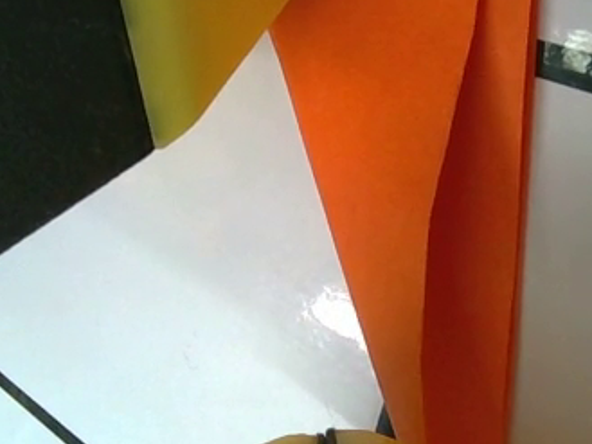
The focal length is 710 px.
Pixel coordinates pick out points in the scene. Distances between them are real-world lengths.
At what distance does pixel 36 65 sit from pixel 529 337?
0.205 ft

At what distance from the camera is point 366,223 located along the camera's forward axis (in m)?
0.095

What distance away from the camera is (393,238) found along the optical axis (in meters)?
0.093

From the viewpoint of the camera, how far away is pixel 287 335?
0.360 feet

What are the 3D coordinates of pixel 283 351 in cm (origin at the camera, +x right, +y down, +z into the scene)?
(-0.2, 2.0, 11.1)

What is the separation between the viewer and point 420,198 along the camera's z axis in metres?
0.090

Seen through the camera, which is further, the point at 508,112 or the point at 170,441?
the point at 170,441

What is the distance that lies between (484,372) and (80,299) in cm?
8.4

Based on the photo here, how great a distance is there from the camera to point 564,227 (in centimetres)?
8.0

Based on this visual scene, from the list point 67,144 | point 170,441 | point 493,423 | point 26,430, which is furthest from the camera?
point 26,430

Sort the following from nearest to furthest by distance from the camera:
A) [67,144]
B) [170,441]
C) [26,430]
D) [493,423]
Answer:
[67,144] → [493,423] → [170,441] → [26,430]

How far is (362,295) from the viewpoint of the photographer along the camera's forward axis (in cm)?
9.8

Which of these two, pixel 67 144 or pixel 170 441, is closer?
pixel 67 144

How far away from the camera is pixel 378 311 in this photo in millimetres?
97

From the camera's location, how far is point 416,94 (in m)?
0.087

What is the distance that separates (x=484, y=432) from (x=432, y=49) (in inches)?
1.89

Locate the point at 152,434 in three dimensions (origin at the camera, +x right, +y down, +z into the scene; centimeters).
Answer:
(-2.7, 4.0, 13.4)

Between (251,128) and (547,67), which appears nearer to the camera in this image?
(547,67)

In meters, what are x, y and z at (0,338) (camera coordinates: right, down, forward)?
(-0.066, 0.026, 0.161)

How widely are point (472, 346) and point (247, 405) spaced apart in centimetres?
4.4

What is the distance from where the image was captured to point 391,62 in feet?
0.289

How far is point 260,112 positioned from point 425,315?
38mm

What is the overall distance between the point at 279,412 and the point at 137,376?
34mm
